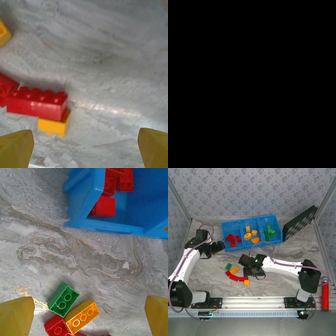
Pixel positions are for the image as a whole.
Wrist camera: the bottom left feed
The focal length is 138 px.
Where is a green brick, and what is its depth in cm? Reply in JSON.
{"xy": [63, 299], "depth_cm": 23.2}
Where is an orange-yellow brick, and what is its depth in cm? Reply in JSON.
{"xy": [82, 316], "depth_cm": 25.7}
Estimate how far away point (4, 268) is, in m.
0.203
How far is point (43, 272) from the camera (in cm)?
23.1
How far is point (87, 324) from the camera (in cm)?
28.7
